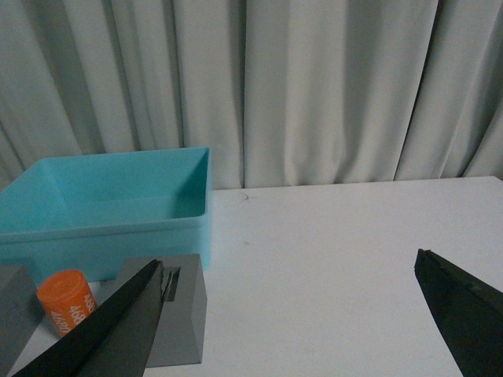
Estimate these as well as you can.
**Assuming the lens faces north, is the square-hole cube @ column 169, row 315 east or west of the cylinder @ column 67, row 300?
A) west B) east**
B

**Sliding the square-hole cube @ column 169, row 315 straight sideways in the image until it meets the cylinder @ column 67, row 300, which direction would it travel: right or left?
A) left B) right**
A

